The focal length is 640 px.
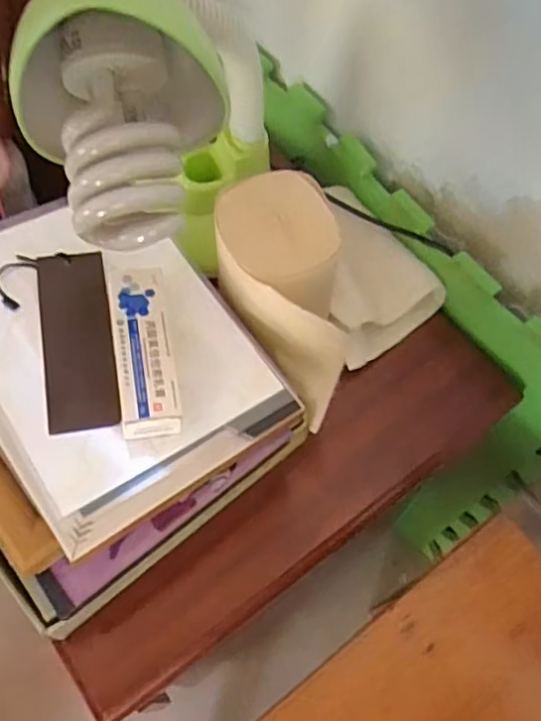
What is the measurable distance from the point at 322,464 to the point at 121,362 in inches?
7.30

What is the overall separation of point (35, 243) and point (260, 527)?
0.841ft

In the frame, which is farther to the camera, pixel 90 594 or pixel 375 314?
pixel 375 314

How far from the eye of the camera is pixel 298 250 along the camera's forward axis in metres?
0.410

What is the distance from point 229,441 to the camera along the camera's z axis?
38.9 centimetres

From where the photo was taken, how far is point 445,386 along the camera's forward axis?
0.524 meters

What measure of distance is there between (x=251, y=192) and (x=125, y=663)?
0.327 metres

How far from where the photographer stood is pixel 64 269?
1.447 feet

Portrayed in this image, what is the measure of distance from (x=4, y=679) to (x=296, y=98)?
859 mm

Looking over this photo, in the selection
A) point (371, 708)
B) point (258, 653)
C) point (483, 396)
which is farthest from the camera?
point (258, 653)

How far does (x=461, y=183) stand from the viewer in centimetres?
52.4

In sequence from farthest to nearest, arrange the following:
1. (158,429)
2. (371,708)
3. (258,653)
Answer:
(258,653)
(371,708)
(158,429)

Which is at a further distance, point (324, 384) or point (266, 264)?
point (324, 384)

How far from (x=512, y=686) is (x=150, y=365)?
13.75 inches

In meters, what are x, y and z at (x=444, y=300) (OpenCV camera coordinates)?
(0.149, -0.051, 0.551)

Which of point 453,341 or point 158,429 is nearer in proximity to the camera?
point 158,429

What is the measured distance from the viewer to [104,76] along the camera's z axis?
316 mm

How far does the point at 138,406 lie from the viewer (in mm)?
365

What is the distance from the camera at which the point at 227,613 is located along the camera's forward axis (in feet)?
1.462

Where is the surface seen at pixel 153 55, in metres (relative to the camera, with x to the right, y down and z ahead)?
(-0.056, -0.146, 0.307)

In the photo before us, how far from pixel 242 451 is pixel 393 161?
31.9 centimetres

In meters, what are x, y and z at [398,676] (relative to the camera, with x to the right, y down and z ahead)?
(0.093, 0.229, 0.461)

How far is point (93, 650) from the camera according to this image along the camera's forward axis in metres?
0.431
